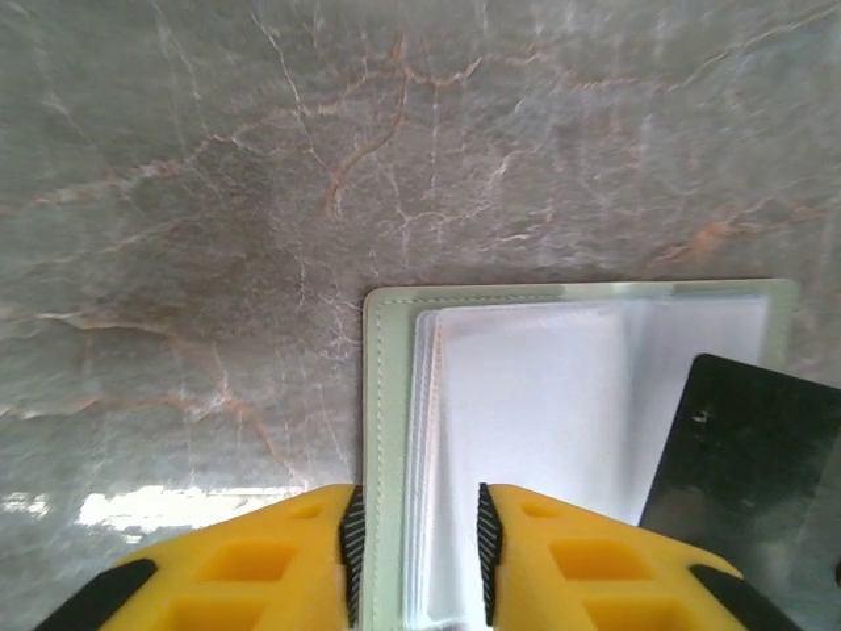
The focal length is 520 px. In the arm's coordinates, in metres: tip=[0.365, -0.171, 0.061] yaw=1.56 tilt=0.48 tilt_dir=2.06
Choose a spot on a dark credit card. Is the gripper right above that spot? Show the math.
Dark credit card: pixel (756, 447)
Spot straight below the gripper: (348, 414)
Offset right in the image ≈ 0.086 m
Offset up in the image ≈ -0.006 m
Image right, in the arm's axes = (cos(yaw), sin(yaw)) = (cos(1.56), sin(1.56)) = (0.011, 1.000)
Image up, in the arm's axes = (-sin(yaw), cos(yaw)) = (-1.000, 0.011)
Move = offset right · image right + offset up · image up = 0.086 · (0.011, 1.000) + (-0.006) · (-1.000, 0.011) = (0.007, 0.086) m
New position = tip + move = (0.365, -0.171) + (0.007, 0.086) = (0.372, -0.085) m
Distance to move = √(0.007² + 0.086²) = 0.086 m
Lined up (within 0.02 m)? 0.086 ≥ 0.02, so no
